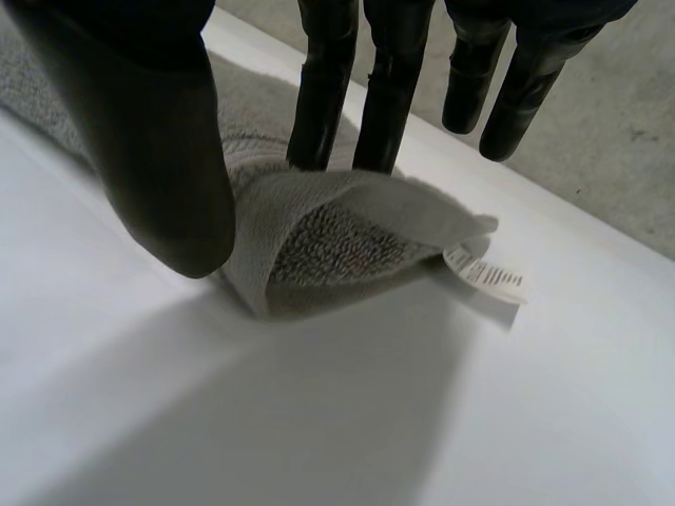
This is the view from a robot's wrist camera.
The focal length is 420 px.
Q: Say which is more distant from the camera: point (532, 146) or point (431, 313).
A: point (532, 146)
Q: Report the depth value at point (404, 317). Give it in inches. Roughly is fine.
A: 12 in
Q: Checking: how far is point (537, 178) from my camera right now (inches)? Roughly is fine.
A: 23 in
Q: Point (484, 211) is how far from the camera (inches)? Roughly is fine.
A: 19 in
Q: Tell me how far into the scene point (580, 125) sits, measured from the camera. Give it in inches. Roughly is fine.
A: 21 in
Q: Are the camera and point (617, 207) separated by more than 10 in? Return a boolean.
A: true
